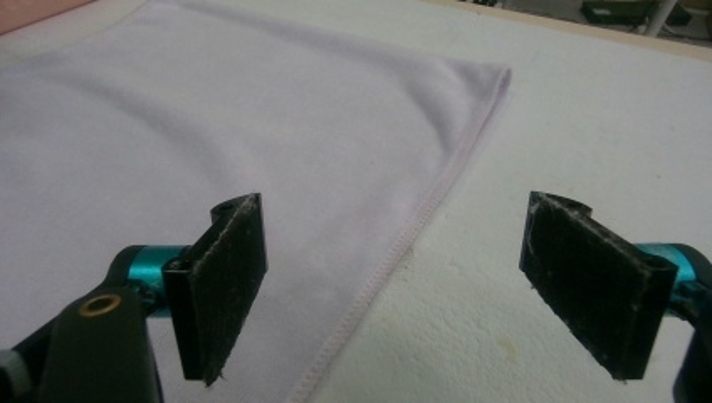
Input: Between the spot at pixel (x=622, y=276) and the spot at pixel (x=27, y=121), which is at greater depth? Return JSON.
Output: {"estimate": "spot at pixel (x=27, y=121)"}
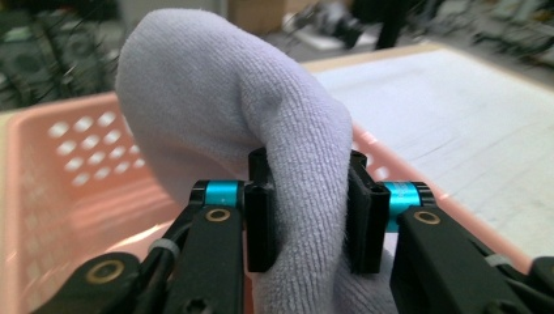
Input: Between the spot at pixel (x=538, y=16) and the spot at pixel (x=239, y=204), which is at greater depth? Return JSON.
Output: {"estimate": "spot at pixel (x=538, y=16)"}
